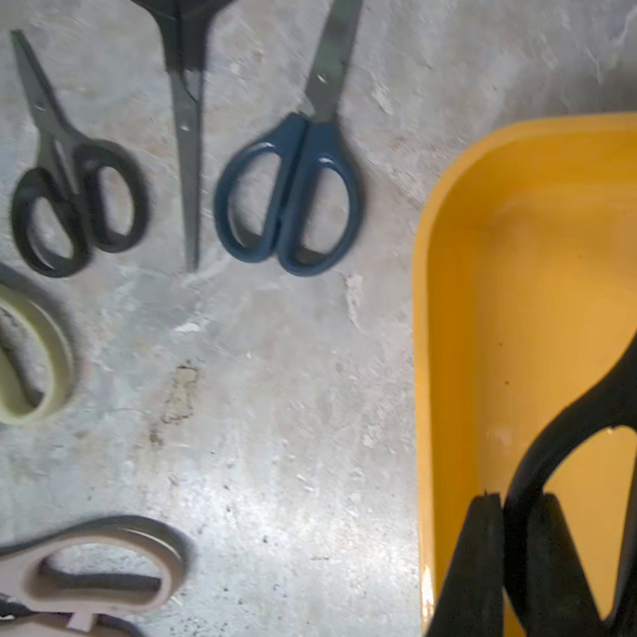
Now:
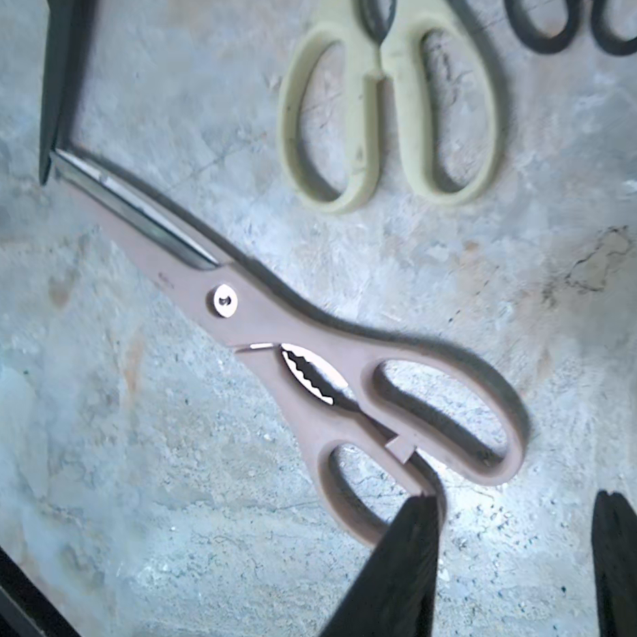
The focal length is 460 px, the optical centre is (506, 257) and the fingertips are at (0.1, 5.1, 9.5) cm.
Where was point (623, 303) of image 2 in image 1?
[210, 414]
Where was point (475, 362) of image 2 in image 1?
[121, 520]
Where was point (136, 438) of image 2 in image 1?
out of view
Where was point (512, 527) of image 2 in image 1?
[204, 627]
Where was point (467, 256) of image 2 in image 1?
[82, 443]
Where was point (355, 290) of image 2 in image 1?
[4, 517]
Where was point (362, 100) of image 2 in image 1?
out of view
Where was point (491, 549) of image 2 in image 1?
out of view
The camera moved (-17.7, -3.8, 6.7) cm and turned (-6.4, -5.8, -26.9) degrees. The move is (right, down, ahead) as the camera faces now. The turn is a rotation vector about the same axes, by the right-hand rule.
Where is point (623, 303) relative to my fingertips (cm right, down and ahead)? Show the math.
Same point in image 1: (210, 414)
Lens distortion: small
Without the rotation = (210, 414) rotated by (6.4, 5.8, 26.9) degrees = (250, 225)
Shift in x = 250 - 623 = -373 px
Pixels from centre = 250 - 506 = -256 px
Depth = (focal length * move right - pixels from centre * move ahead) / shift = (460 * (-17.7) - (-256) * 6.7) / (-373) = (-8142 - (-1715.2)) / (-373) = -6426.8 / (-373) = 17.2 cm
Right of the camera = (x - centre x) * depth / focal length = (623 - 506) * 17.2 / 460 = 4.4 cm
Down from the camera = (y - centre y) * depth / focal length = (303 - 257) * 17.2 / 460 = 1.7 cm
Offset = (right, down, depth) - fingertips = (4.4, 1.7, 17.2) - (0.1, 5.1, 9.5) = (4.3, -3.4, 7.7) cm
Between the fingers? no
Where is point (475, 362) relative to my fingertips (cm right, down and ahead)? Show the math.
Same point in image 1: (121, 520)
Lens distortion: small
Without the rotation = (121, 520) rotated by (6.4, 5.8, 26.9) degrees = (148, 274)
Shift in x = 148 - 475 = -327 px
Pixels from centre = 148 - 506 = -358 px
Depth = (focal length * move right - pixels from centre * move ahead) / shift = (460 * (-17.7) - (-358) * 6.7) / (-327) = (-8142 - (-2398.6)) / (-327) = -5743.4 / (-327) = 17.6 cm
Right of the camera ~ -1.2 cm
Down from the camera ~ 3.8 cm
Offset = (right, down, depth) - fingertips = (-1.2, 3.8, 17.6) - (0.1, 5.1, 9.5) = (-1.3, -1.3, 8.1) cm
Between the fingers? no
